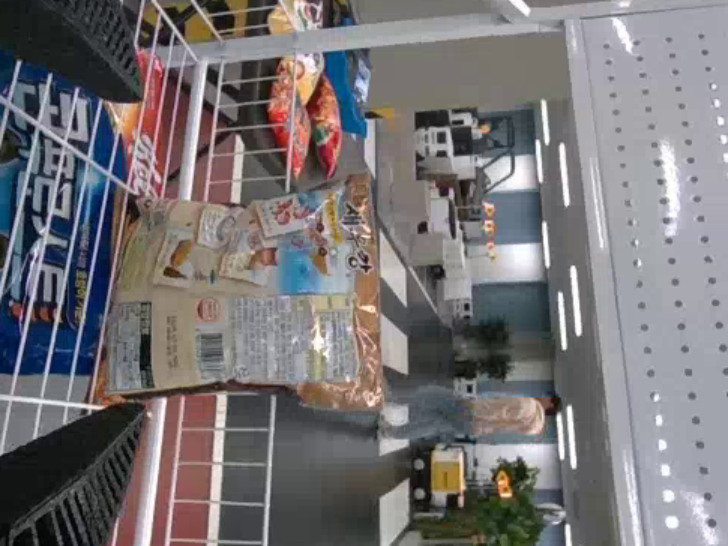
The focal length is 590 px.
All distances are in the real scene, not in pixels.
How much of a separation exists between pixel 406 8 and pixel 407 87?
37.9cm

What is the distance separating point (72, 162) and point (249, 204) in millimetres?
144

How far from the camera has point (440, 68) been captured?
218.0 cm

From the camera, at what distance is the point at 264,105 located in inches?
51.48

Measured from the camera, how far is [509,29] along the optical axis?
1.683 ft

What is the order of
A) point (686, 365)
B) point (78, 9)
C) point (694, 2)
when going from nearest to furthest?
1. point (78, 9)
2. point (686, 365)
3. point (694, 2)

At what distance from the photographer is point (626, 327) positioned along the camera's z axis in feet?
1.375

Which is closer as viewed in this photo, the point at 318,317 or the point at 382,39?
the point at 318,317

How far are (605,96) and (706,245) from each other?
143 mm

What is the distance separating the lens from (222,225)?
413 millimetres

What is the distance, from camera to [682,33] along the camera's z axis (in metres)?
0.472

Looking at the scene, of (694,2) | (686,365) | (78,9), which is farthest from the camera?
(694,2)

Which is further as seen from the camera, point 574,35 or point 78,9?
point 574,35

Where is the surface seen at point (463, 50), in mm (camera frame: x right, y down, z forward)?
(357, -806, 2090)

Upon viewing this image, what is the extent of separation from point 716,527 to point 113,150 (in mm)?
506

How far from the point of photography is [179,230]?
413mm

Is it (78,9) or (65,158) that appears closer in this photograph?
(78,9)

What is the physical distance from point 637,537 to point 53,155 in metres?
0.489

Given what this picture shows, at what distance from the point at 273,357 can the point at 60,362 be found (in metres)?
0.168

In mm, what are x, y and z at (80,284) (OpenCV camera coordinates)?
(-213, 8, 449)

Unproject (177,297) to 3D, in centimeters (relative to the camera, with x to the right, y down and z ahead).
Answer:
(-12.4, 1.6, 39.9)

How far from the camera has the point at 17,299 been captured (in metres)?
0.423

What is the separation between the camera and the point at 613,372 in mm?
412
